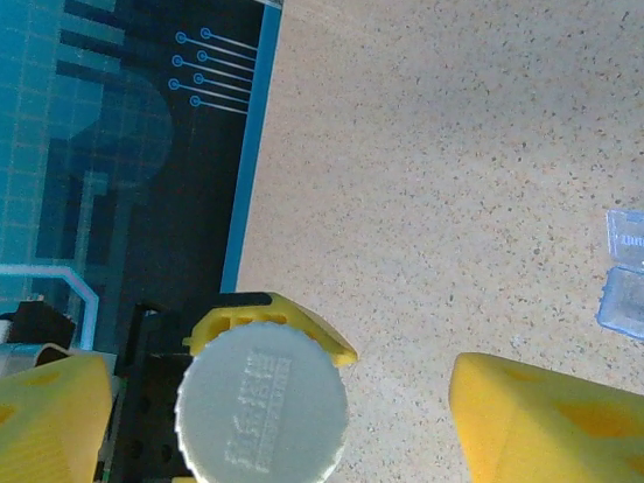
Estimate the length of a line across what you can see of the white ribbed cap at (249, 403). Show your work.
Actual size ≈ 4.1 cm
Edges: (176, 403), (345, 403)
Size in pixels = 345 - 176 = 169 px
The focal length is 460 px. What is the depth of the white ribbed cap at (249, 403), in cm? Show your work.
Depth = focal length · actual size / size in pixels = 460 · 4.1 / 169 = 11.2 cm
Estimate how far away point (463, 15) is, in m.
0.420
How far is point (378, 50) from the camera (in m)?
0.514
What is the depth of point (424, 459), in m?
0.401
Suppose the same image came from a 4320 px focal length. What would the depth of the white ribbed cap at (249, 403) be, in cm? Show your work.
Depth = focal length · actual size / size in pixels = 4320 · 4.1 / 169 = 104.8 cm
